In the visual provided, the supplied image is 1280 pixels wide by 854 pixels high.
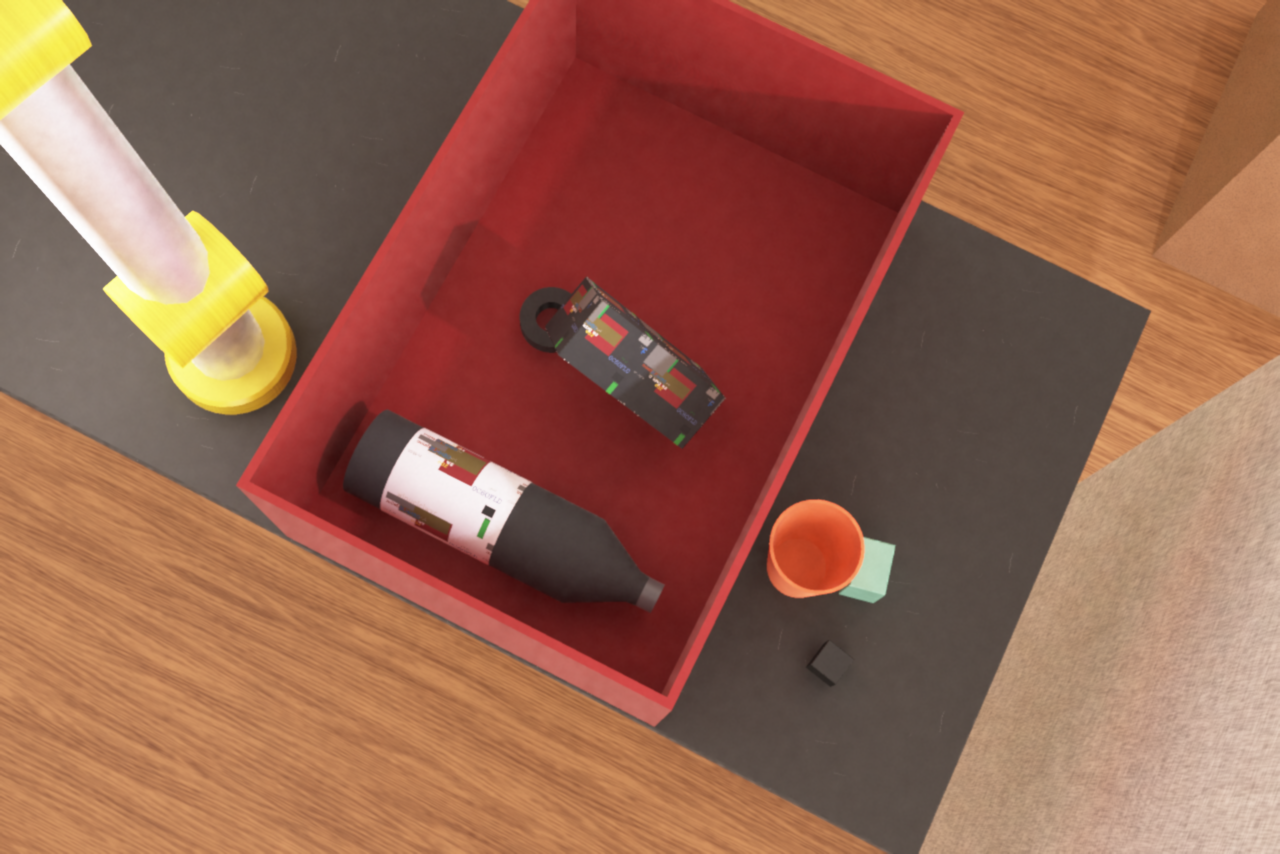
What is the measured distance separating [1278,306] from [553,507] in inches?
57.37

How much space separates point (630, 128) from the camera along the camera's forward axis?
1.50m

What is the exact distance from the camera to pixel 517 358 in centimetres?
142.6

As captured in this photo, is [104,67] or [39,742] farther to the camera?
[39,742]

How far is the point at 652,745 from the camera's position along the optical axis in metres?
2.04

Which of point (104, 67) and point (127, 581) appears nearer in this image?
point (104, 67)

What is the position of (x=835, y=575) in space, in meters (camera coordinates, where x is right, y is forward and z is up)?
(0.186, 1.341, -0.141)

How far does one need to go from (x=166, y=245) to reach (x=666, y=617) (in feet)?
1.88

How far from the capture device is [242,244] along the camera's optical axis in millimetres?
1446

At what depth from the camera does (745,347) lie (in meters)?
1.44

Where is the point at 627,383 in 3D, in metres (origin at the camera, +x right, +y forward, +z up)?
(-0.012, 1.300, 0.040)

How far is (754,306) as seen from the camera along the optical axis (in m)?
1.45

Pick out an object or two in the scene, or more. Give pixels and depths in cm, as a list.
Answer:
- block (830, 663): 133.5 cm
- cup (814, 549): 138.9 cm

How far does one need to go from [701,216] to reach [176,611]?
1.05m

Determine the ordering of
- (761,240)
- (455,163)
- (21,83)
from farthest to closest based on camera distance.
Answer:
1. (761,240)
2. (455,163)
3. (21,83)

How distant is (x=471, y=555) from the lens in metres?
1.32

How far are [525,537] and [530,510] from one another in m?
0.03

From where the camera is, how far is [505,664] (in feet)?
6.75
